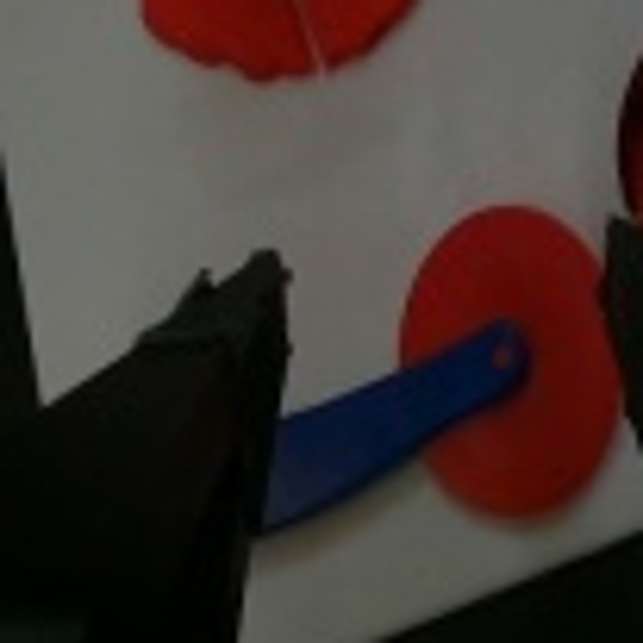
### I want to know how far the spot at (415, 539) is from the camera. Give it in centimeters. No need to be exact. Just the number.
28

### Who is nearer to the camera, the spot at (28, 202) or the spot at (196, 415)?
spot at (196, 415)

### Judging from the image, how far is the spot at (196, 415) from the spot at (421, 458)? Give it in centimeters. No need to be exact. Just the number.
18

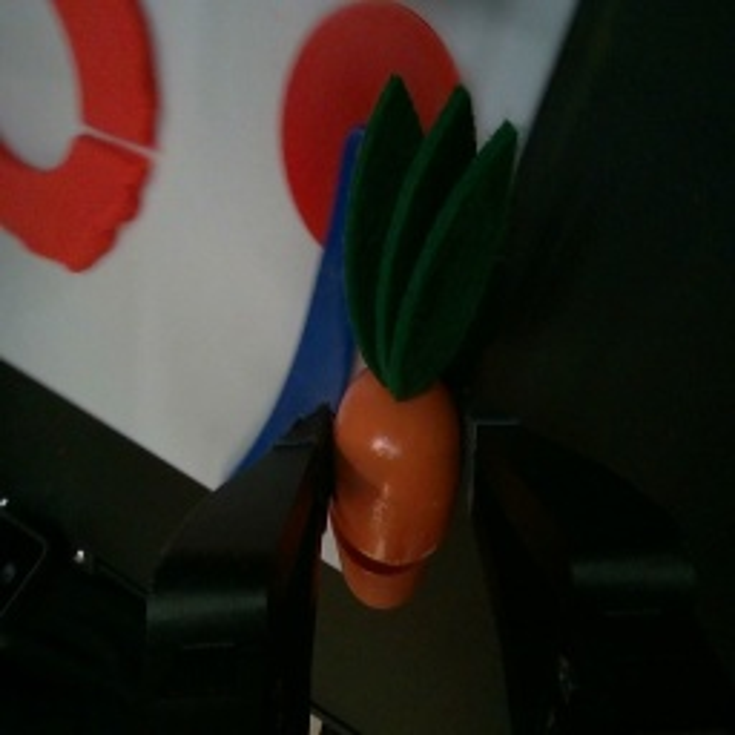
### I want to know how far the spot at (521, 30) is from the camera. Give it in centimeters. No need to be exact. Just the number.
12

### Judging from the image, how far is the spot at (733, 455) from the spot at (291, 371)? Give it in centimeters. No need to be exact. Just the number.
15

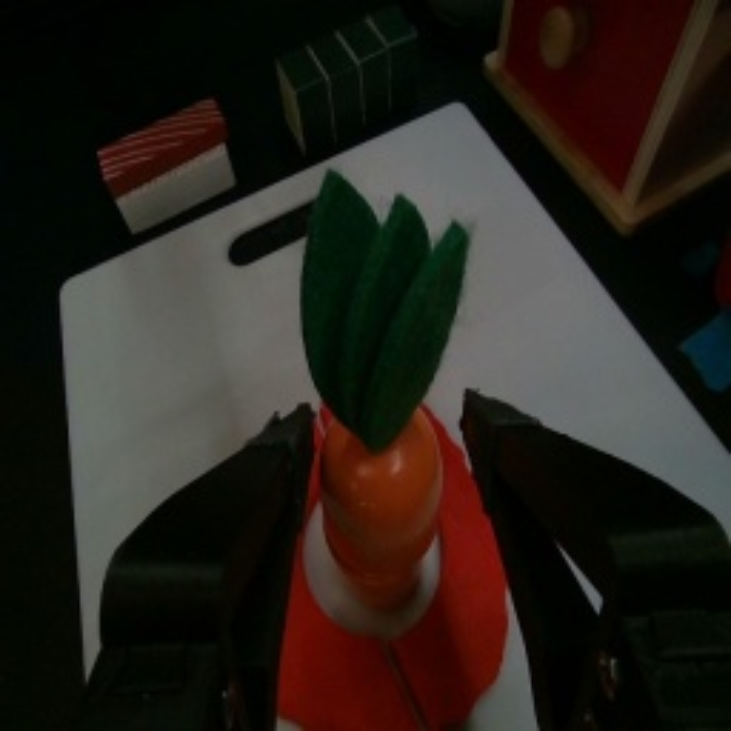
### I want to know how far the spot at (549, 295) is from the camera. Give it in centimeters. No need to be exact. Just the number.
26

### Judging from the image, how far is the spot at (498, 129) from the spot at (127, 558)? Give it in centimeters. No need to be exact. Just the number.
33

